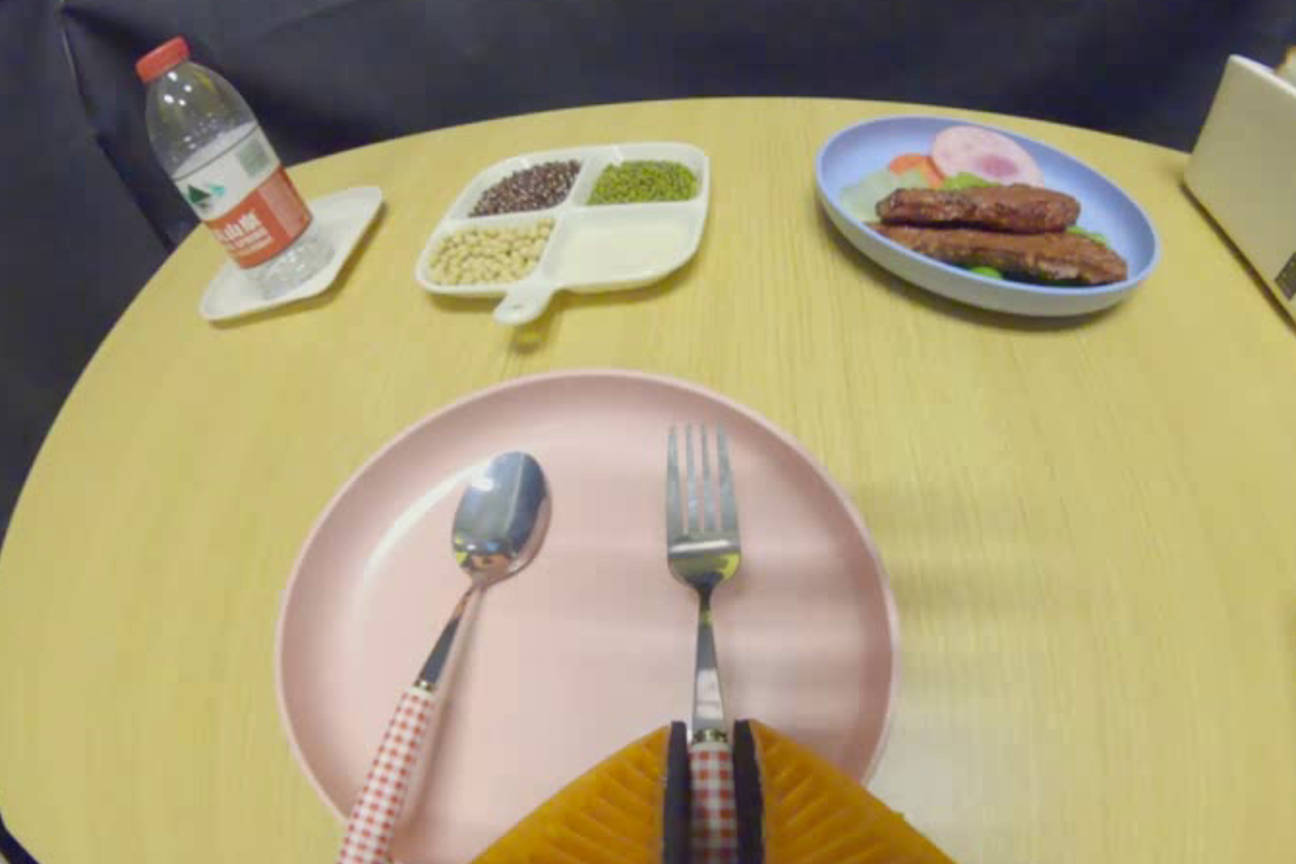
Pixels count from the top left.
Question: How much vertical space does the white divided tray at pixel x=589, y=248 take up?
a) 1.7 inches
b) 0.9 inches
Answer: b

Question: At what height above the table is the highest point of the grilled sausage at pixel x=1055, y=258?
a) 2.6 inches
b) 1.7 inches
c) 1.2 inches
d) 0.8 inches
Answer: b

